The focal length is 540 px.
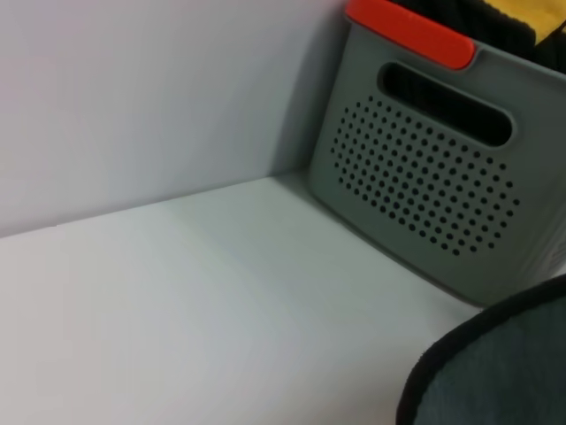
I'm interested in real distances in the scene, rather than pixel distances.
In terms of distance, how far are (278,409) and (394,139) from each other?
24.1cm

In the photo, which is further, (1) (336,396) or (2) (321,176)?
(2) (321,176)

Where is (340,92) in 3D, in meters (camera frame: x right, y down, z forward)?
(0.056, -0.108, 0.474)

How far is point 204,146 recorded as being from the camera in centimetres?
45.1

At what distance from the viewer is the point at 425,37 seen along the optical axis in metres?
0.393

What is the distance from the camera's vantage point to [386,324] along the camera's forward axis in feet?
1.284

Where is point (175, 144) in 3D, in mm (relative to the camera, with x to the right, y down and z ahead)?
(-80, -56, 427)

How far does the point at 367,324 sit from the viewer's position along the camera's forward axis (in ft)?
1.263

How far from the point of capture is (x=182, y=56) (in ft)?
1.259

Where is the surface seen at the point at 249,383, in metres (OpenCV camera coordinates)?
(-0.016, 0.096, 0.308)

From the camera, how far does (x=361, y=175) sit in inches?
18.69

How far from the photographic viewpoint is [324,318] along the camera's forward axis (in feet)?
1.236

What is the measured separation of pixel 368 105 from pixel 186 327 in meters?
0.240

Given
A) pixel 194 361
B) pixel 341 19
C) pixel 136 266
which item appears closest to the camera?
pixel 194 361

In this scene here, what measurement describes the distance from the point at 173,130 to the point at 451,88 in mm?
209

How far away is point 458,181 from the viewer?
0.416m

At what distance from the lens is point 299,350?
343 millimetres

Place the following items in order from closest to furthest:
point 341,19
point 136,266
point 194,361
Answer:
point 194,361 < point 136,266 < point 341,19

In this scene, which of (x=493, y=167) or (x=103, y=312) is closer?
(x=103, y=312)

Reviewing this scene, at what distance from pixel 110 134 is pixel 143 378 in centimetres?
17.4

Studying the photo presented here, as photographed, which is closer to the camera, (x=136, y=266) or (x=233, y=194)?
(x=136, y=266)

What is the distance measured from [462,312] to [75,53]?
338 millimetres
